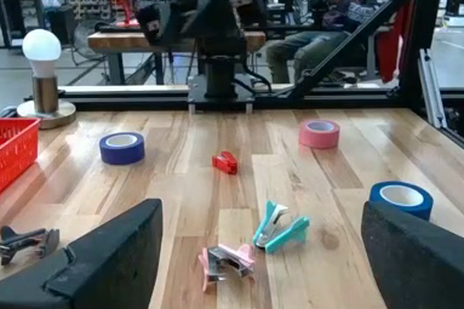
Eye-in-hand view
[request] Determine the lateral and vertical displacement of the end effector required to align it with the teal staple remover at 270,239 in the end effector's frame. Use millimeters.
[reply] 29 millimeters right / 150 millimeters down
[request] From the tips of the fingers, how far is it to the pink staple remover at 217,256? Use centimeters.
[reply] 25 centimeters
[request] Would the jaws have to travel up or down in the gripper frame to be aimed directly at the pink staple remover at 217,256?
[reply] down
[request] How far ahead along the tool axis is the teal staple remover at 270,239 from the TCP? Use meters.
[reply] 0.24 meters
